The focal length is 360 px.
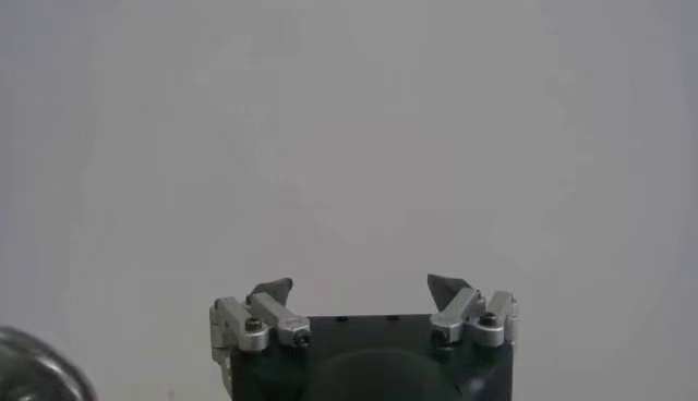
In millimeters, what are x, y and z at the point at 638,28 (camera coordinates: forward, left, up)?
(396, -320, 198)

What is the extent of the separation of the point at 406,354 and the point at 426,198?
291mm

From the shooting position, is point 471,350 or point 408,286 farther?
point 408,286

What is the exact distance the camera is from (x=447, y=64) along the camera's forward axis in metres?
0.409

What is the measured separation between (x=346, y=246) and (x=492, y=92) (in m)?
0.243

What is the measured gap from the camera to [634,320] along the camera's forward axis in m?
0.367

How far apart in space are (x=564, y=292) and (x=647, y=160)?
0.170 metres

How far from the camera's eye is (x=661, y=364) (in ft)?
1.192

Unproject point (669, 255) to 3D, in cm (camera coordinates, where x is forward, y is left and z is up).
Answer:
(37.0, -33.1, -5.1)

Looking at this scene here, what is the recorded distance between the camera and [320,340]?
148 millimetres

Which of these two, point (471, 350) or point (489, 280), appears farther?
point (489, 280)

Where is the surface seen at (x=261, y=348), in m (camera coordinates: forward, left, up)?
(0.142, 0.036, -0.056)

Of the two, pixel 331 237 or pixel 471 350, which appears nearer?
pixel 471 350

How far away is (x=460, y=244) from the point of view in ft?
1.345

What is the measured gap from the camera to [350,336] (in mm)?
150

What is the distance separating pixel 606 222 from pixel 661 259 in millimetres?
61

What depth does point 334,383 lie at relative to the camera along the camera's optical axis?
119mm

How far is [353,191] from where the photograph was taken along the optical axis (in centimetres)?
41.2

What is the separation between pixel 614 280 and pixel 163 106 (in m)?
0.536

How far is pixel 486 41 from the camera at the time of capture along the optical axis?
0.409 metres

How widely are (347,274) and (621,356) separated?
0.973 ft
